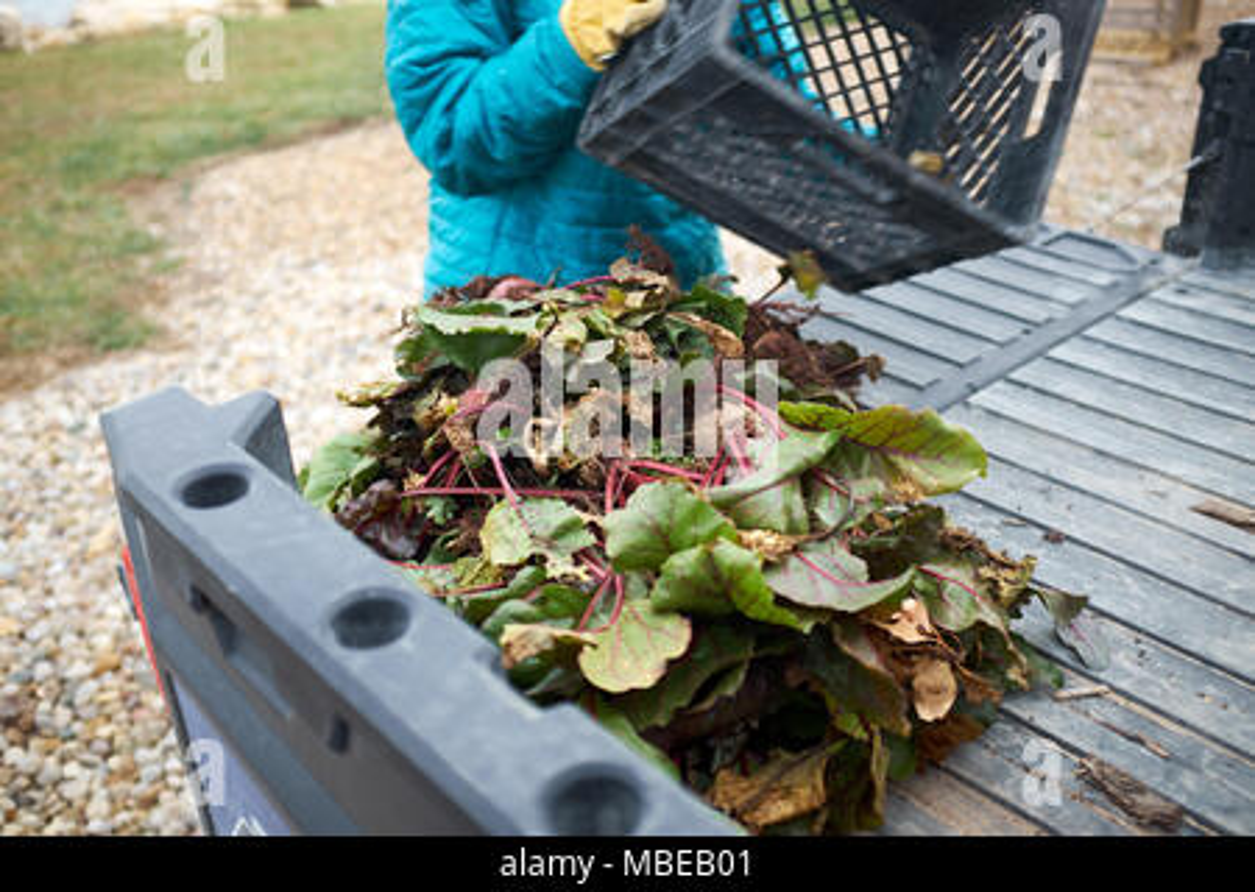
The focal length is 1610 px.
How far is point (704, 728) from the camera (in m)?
1.171
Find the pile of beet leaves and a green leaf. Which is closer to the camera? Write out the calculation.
Pile of beet leaves: at (698, 558), depth ≈ 115.1 cm
Green leaf: at (896, 447), depth ≈ 130.7 cm
Compare the depths: 115.1 < 130.7
Closer to the camera: pile of beet leaves
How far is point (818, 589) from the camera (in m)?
1.175
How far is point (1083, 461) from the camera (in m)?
1.632
